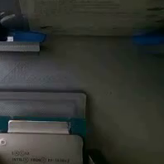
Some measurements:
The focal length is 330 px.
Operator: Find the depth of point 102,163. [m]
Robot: 0.134 m
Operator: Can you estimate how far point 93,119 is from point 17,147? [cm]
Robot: 7.4 cm
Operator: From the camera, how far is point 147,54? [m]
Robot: 0.205 m
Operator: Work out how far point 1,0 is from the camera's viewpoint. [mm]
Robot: 86 mm
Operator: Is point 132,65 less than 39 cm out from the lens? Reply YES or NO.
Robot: YES
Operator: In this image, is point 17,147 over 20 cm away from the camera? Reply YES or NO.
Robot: NO
